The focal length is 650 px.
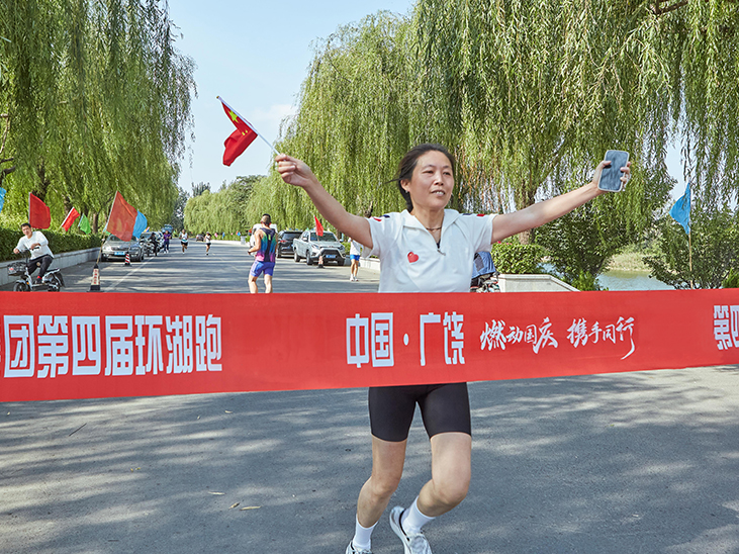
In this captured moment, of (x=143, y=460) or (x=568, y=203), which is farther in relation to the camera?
(x=143, y=460)

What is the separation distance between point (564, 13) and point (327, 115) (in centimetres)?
1434

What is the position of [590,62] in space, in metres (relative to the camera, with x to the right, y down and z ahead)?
(2.88, -2.80, 8.51)

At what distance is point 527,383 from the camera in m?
7.03

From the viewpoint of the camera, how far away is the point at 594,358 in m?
3.67

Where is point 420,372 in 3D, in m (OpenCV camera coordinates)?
(0.24, 0.45, 3.06)

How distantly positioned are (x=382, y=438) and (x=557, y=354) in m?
1.36

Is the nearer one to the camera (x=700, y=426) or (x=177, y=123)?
(x=700, y=426)

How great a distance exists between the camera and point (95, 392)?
10.5 ft

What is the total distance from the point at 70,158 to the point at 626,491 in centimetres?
1333

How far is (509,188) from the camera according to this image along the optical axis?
14.6 m

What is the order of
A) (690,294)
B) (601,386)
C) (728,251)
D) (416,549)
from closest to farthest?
(416,549), (690,294), (601,386), (728,251)

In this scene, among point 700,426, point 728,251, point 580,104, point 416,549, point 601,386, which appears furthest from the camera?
point 728,251

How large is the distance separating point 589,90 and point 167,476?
7241 mm

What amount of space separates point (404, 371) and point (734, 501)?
85.0 inches

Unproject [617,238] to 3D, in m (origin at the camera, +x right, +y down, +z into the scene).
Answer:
(6.88, -1.08, 18.16)

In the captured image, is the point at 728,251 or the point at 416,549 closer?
the point at 416,549

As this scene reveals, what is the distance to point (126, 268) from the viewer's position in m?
27.7

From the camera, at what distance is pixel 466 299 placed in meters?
3.26

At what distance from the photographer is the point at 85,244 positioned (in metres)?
36.0

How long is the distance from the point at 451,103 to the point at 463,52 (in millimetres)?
1118

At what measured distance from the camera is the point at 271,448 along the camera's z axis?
15.3 feet

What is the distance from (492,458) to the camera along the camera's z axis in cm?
441
